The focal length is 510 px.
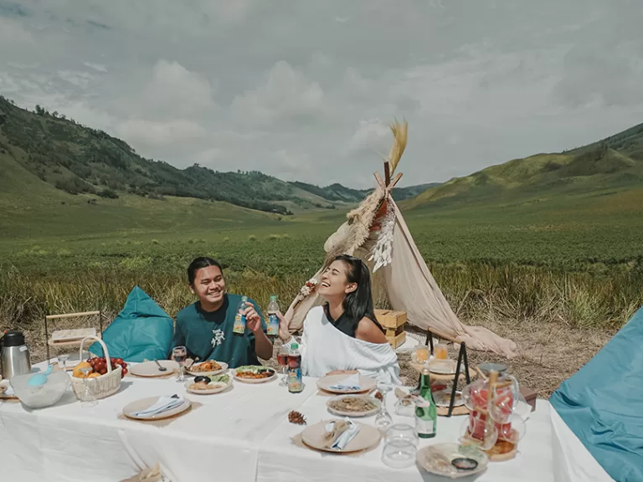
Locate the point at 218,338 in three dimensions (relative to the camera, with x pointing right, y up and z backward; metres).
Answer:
(-0.79, -0.75, -3.83)

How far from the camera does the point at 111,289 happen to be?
9.37 meters

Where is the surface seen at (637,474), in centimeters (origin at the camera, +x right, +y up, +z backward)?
(183, -135, -307)

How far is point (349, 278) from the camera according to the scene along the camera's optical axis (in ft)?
12.2

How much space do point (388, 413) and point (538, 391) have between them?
143 inches

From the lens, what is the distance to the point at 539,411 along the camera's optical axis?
2.61m

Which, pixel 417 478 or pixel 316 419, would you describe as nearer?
pixel 417 478

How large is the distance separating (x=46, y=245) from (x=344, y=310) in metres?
51.2

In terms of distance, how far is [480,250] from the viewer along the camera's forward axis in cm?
3572

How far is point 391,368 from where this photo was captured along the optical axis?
12.0ft

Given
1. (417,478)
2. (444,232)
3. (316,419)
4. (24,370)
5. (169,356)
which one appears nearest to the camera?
(417,478)

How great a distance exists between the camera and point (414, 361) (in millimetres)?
2850

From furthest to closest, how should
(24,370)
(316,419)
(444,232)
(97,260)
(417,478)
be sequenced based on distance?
(444,232)
(97,260)
(24,370)
(316,419)
(417,478)

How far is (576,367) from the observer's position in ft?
21.0

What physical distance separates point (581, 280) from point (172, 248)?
40621 millimetres

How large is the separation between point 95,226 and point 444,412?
79.2 m

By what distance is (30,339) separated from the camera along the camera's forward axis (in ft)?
25.9

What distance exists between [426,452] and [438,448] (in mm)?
61

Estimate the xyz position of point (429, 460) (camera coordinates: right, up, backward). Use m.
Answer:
(0.43, -0.88, -2.06)

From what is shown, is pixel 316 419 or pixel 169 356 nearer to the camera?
pixel 316 419

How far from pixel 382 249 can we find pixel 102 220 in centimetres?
7869

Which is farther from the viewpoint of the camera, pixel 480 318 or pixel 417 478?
pixel 480 318

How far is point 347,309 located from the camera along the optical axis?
3784 millimetres
